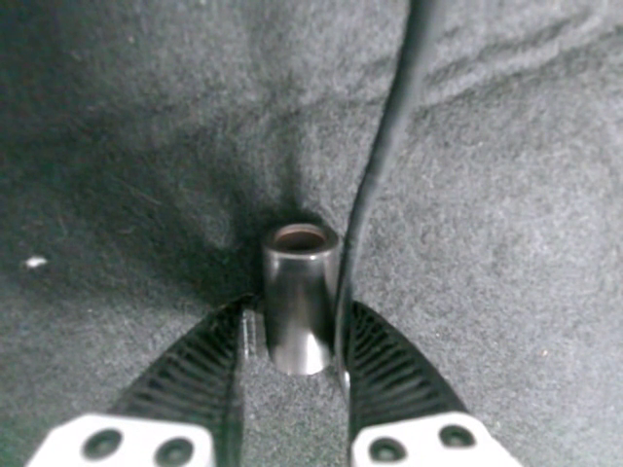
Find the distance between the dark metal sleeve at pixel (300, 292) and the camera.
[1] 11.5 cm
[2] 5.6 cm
[1] 11.5 cm
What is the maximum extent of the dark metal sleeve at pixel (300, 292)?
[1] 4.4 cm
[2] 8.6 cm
[1] 4.4 cm
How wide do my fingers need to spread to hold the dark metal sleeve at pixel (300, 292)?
1.9 cm
